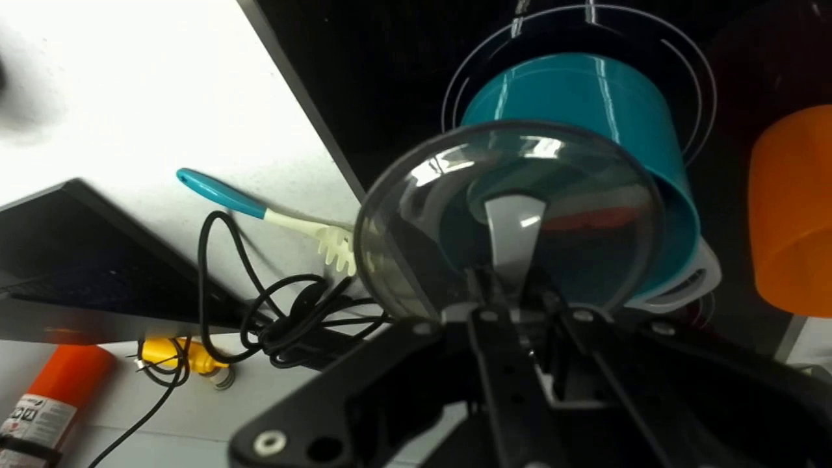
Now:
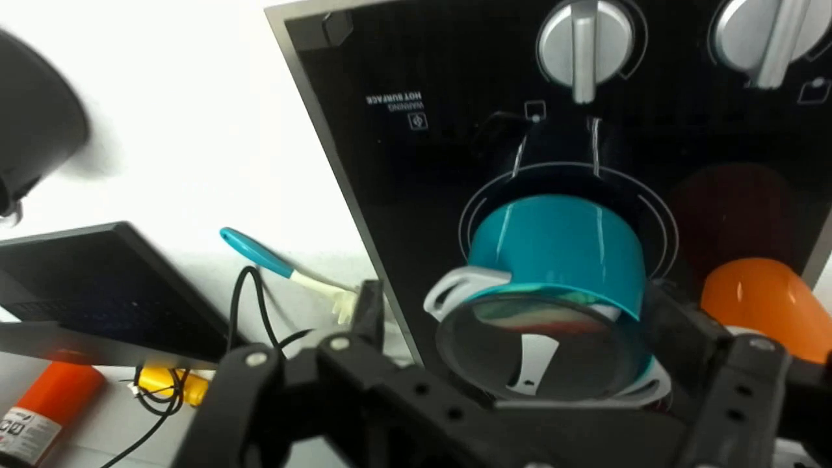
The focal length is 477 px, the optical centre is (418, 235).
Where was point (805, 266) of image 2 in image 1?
out of view
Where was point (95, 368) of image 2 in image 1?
[101, 347]
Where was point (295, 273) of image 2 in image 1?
[269, 212]
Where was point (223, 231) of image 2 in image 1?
[180, 173]
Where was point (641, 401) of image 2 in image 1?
[680, 301]
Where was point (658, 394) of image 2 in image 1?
[703, 289]
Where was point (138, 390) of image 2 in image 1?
[143, 364]
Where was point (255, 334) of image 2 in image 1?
[246, 290]
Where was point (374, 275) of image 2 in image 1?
[357, 203]
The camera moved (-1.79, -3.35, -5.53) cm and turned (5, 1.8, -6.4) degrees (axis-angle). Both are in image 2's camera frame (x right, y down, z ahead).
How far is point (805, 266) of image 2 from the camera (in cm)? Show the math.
In image 1: out of view, so can't triangulate
Depth ≈ 28.6 cm
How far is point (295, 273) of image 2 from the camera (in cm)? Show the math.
In image 1: (269, 212)
Lens distortion: small
With the camera's turn undone = (269, 212) rotated by (-5, -1.8, 6.4) degrees = (254, 236)
Disparity in x = 254 - 295 = -41 px
Pixels from centre = 254 - 418 = -164 px
Depth = (focal length · move right - pixels from centre · move ahead) / disparity = (477 · (-1.79) - (-164) · (-5.53)) / (-41) = (-853.83 - 906.92) / (-41) = -1760.75 / (-41) = 42.9 cm
